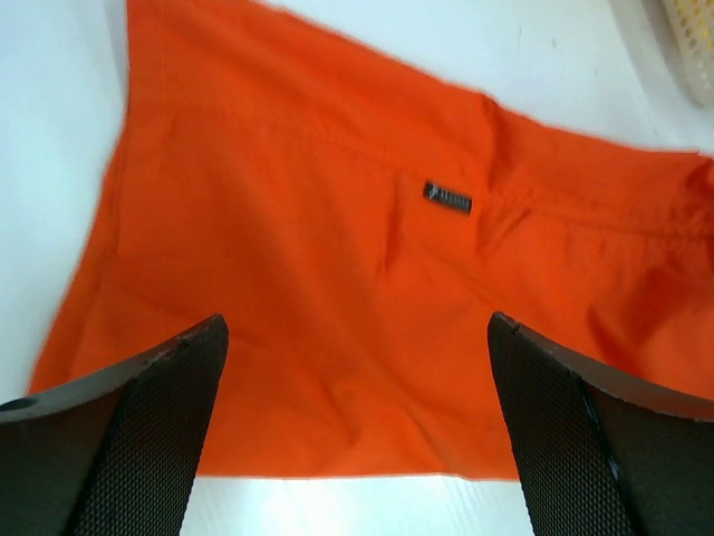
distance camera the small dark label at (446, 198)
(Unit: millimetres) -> 312 millimetres
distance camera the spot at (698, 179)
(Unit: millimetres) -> 361 millimetres
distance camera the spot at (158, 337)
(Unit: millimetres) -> 255 millimetres
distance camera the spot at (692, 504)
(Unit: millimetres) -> 60 millimetres
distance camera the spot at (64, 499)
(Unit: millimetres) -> 68 millimetres
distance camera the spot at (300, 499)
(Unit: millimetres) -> 263 millimetres
